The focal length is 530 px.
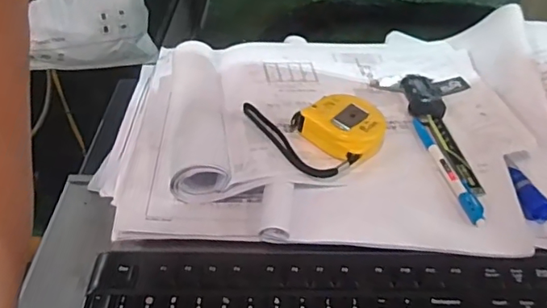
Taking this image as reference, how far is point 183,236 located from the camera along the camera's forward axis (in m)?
0.436

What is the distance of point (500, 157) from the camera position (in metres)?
0.483

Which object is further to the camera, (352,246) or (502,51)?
(502,51)

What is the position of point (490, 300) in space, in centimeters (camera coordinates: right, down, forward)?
(15.7, 10.6, 38.4)

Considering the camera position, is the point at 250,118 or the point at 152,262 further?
the point at 250,118

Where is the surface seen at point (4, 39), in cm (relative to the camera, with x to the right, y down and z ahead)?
(-18.0, -7.7, 35.6)

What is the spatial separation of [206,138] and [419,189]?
194 mm

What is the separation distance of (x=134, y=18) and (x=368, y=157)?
45.3 cm

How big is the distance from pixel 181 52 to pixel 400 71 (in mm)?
248

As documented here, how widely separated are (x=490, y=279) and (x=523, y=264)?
30 millimetres

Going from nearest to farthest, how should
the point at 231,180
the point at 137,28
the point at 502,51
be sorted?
the point at 231,180 → the point at 502,51 → the point at 137,28

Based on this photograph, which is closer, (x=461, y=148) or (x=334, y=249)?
(x=334, y=249)

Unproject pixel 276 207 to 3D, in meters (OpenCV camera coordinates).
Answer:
(0.002, 0.045, 0.443)

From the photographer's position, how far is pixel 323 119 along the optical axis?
1.569ft

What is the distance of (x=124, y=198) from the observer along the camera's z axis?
46.0cm

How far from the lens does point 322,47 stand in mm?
620

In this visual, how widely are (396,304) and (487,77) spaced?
1.068 feet

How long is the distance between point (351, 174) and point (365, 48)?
0.222 m

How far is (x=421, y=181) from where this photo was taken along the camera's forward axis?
461mm

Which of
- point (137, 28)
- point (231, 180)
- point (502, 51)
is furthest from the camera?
point (137, 28)

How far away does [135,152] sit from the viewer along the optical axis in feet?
1.662

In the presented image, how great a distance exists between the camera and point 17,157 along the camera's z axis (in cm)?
33.5

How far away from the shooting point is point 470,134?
51.4cm
